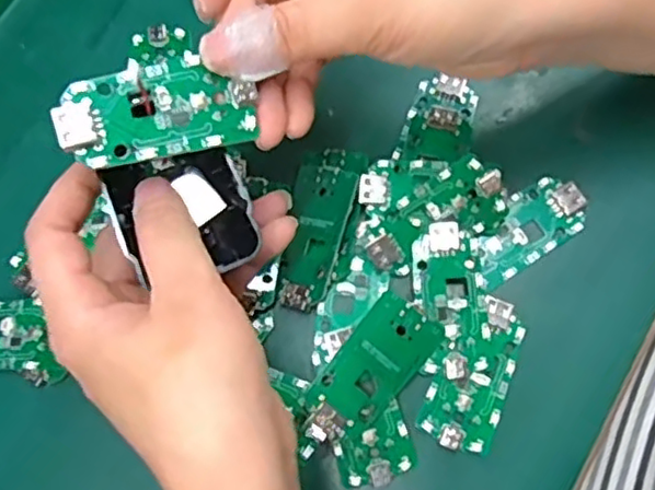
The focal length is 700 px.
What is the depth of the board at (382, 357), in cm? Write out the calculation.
Edge pixels: (418, 310), (322, 429)
True size ≈ 6.4 cm
Size in the image = √((418 − 322)² + (429 − 310)²) = 153 px
Distance from the camera = focal length × true size / size in the image = 700 × 6.4 / 153 = 29.3 cm
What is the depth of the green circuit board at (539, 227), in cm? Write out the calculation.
Edge pixels: (479, 271), (586, 198)
True size ≈ 5.8 cm
Size in the image = √((586 − 479)² + (271 − 198)²) = 130 px
Distance from the camera = focal length × true size / size in the image = 700 × 5.8 / 130 = 31.2 cm
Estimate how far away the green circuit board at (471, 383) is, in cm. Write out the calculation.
Edge pixels: (491, 296), (444, 448)
True size ≈ 6.7 cm
Size in the image = √((491 − 444)² + (448 − 296)²) = 159 px
Distance from the camera = focal length × true size / size in the image = 700 × 6.7 / 159 = 29.5 cm
